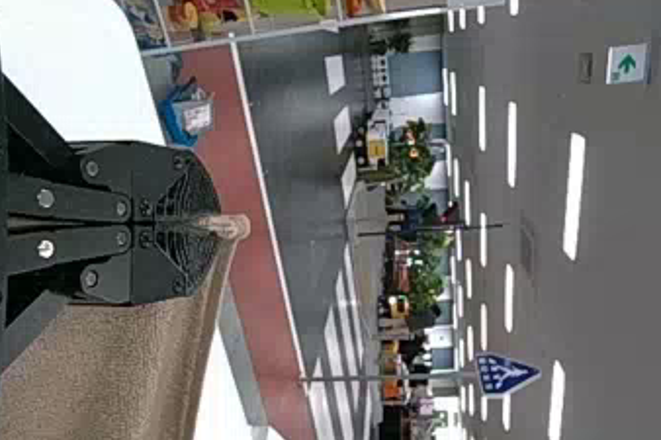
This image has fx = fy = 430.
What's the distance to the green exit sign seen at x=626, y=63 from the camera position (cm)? 269.0 centimetres
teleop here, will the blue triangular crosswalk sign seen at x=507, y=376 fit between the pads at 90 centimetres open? yes
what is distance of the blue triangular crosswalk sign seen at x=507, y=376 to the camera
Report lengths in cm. 340.7 centimetres
